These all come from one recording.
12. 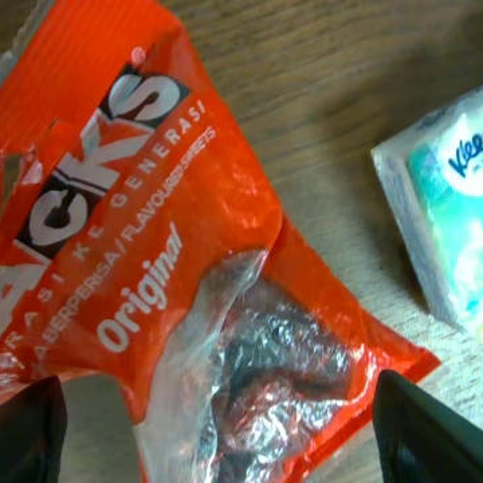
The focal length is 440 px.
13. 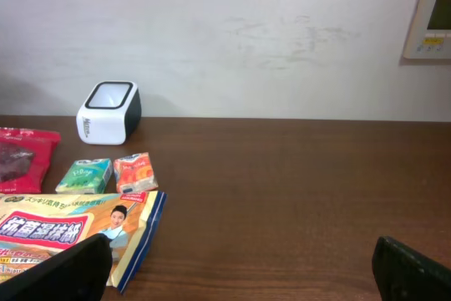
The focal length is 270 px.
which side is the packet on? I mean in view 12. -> right
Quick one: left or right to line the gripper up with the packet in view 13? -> left
